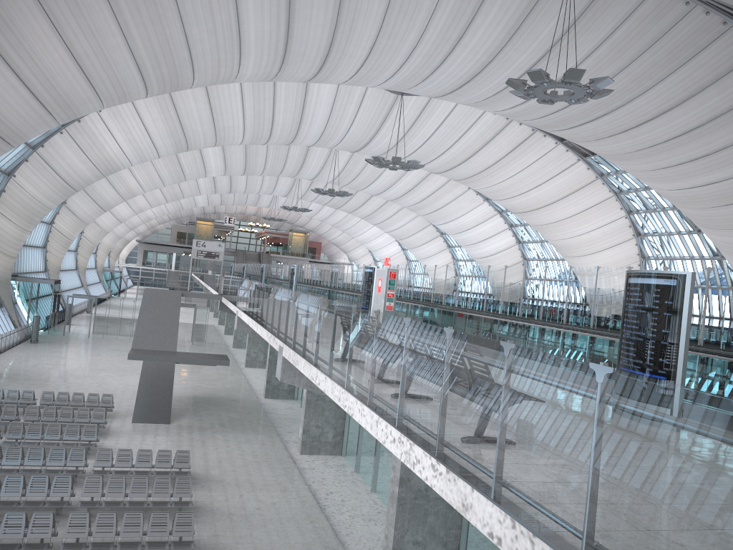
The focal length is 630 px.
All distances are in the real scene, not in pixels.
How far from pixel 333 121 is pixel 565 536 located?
144ft

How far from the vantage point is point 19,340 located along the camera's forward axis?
138 ft

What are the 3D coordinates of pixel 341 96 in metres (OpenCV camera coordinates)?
(-1.72, -12.08, 42.93)

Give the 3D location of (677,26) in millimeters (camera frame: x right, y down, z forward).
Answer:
(13428, -10709, 27407)

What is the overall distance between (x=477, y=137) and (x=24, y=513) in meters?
40.0

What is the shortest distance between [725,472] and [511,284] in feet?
47.1

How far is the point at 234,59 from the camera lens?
28081 mm

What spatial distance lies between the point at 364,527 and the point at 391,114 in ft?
110

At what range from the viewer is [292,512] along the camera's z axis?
17.1 metres

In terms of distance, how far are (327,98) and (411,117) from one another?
6.36 metres

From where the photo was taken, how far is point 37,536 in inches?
511

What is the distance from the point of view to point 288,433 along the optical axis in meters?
25.8

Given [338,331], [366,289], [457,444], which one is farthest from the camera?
[366,289]

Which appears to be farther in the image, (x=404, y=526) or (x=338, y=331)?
(x=404, y=526)

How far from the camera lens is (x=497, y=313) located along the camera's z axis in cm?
1722

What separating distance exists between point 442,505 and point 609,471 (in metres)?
11.2

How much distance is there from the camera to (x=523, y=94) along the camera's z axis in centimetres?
2466

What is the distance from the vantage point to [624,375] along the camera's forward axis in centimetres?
312

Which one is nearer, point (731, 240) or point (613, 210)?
point (731, 240)

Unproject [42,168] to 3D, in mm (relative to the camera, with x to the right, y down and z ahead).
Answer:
(-20622, -6768, 40416)

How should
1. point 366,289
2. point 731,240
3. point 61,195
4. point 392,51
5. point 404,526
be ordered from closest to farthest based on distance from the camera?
point 404,526 → point 366,289 → point 392,51 → point 731,240 → point 61,195

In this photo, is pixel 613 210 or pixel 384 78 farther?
pixel 613 210

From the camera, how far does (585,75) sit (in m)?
30.4
